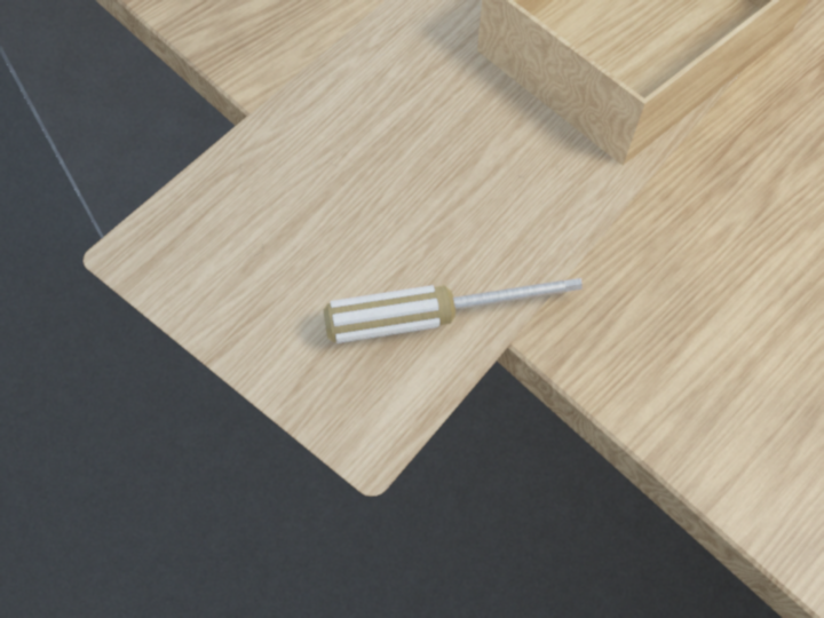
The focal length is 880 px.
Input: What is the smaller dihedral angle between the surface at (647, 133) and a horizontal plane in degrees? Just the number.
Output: 90
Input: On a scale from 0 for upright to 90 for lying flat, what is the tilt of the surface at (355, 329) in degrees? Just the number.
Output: 39
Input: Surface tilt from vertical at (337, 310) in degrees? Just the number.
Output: 81
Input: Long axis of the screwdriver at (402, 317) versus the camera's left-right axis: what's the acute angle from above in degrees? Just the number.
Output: 10
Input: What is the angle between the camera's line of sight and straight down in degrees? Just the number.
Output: 29
